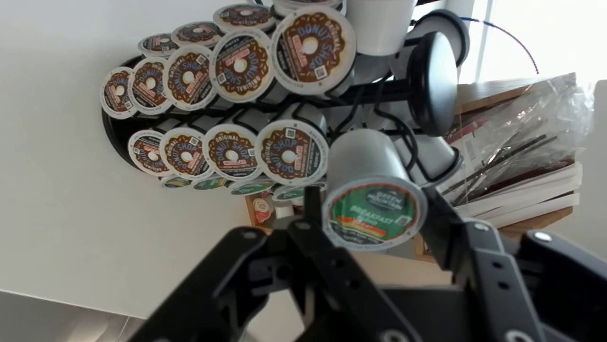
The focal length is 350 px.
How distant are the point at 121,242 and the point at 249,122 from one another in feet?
0.825

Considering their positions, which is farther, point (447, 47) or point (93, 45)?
point (93, 45)

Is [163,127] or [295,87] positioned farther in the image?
[163,127]

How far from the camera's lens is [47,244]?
1.124 ft

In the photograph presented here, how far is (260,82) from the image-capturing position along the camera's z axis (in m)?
0.225

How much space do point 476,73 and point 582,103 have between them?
3.065ft

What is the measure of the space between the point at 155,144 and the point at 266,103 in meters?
0.127

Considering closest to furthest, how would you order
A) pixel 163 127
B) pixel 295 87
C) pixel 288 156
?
1. pixel 295 87
2. pixel 288 156
3. pixel 163 127

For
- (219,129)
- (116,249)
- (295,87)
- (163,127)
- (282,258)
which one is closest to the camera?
(282,258)

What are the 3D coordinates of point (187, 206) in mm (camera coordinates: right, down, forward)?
(-158, 46, 463)

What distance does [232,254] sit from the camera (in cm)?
10.6

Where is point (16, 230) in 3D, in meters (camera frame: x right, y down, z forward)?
(-0.268, 0.054, 0.322)

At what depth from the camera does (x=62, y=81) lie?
345 mm

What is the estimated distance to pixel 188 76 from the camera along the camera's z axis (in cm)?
26.2

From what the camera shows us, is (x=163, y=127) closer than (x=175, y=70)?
No

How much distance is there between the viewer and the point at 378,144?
0.543 feet

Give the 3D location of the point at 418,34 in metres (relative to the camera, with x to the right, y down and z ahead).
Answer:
(0.083, -0.101, 0.257)

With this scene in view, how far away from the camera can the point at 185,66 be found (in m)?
0.263

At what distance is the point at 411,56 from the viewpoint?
21.4 centimetres

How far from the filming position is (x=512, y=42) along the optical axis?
1.174 m

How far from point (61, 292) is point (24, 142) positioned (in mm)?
154

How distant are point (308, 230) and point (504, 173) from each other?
13.68 inches

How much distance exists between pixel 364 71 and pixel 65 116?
11.89 inches
